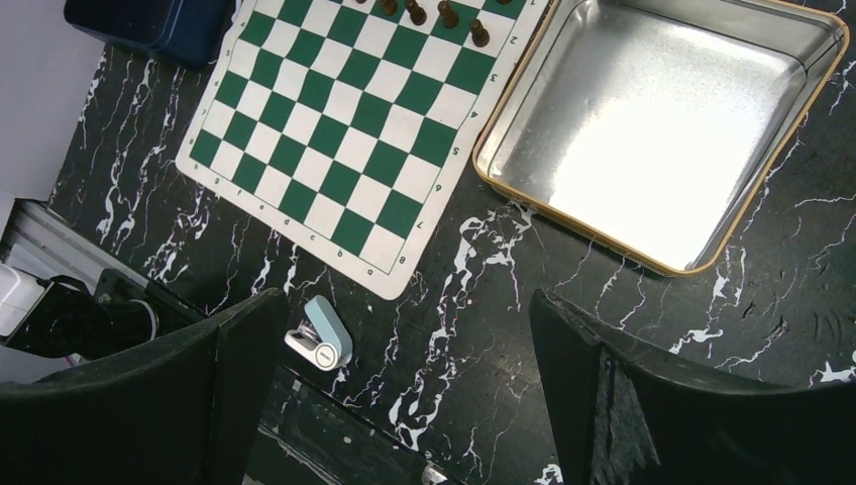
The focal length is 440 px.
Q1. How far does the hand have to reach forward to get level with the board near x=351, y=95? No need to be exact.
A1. 0.32 metres

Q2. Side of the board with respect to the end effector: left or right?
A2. Left

